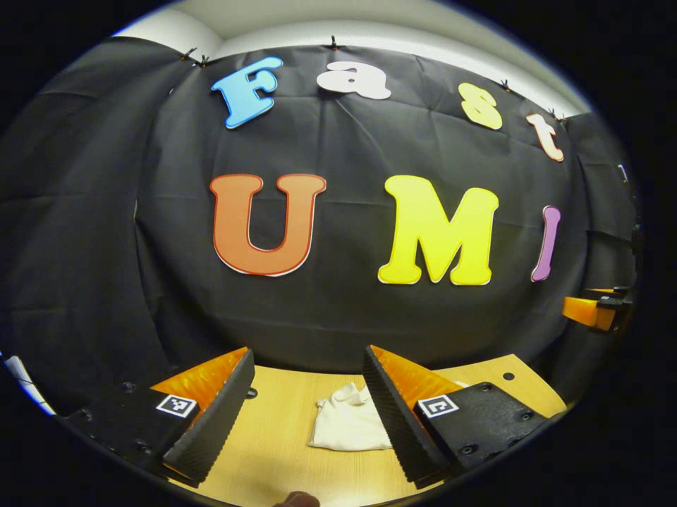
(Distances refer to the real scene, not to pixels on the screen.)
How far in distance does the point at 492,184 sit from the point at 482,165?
0.04m

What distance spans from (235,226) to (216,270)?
0.09m

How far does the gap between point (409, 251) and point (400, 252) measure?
14 mm

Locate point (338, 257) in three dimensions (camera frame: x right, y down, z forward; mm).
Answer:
(0, 6, 311)

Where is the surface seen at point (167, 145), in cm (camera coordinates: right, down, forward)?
(-27.9, -21.3, 25.5)

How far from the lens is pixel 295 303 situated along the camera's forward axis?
32.3cm

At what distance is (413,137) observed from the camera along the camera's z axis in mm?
274

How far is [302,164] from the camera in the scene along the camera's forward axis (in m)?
0.28

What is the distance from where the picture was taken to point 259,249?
30.1 cm

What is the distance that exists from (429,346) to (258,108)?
1.726ft

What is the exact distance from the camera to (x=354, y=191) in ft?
0.97

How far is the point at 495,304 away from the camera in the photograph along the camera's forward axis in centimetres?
33.2

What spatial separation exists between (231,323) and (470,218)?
423mm

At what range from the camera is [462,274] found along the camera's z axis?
12.45 inches

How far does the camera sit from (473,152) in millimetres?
280

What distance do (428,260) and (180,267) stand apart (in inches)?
15.20

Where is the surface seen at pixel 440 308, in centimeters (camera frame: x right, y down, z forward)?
(16.7, 10.0, 33.0)

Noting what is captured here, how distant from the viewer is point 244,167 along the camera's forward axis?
0.28 metres
